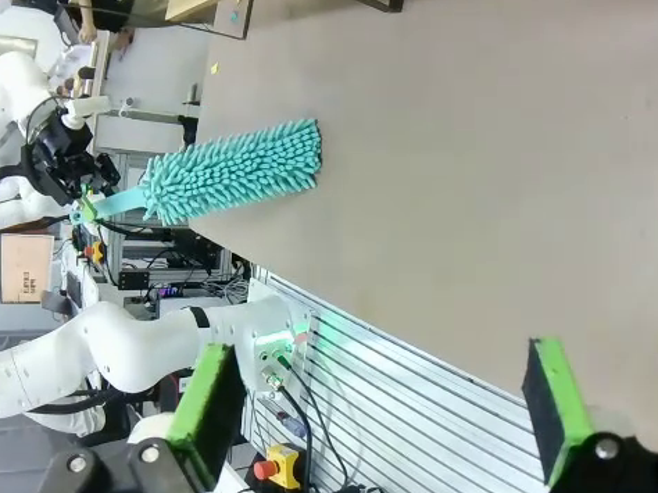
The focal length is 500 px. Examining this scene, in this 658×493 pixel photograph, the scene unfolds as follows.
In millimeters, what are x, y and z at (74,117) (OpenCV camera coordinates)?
(-385, -189, 671)

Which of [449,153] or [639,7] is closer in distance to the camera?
[639,7]

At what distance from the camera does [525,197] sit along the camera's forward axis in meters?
0.451

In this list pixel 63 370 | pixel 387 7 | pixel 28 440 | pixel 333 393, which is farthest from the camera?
pixel 28 440

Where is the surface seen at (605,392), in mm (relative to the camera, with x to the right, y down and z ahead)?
(242, 131, 383)

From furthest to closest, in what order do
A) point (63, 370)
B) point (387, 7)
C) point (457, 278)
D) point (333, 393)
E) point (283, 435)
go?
point (283, 435) → point (333, 393) → point (63, 370) → point (387, 7) → point (457, 278)

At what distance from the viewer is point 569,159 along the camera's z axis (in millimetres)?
411

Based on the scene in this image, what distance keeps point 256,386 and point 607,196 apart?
0.781 metres

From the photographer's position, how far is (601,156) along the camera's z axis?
386mm

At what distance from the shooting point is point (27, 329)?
5360 millimetres

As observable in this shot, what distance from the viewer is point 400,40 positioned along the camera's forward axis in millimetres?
573

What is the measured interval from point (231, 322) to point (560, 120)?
27.78 inches

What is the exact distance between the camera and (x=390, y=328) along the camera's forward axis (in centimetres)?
59.5

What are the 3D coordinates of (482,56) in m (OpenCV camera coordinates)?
(0.158, -0.199, 0.481)

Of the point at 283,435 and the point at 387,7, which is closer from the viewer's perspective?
the point at 387,7

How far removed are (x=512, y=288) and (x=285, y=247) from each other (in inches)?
15.61

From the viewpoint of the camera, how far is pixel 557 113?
41.8 cm

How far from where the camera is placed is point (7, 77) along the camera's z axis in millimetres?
676

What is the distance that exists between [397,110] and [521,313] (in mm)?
280

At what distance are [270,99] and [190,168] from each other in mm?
180

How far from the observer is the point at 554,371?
0.114 m

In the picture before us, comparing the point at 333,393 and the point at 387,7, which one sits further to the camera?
the point at 333,393

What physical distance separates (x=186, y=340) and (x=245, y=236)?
212mm
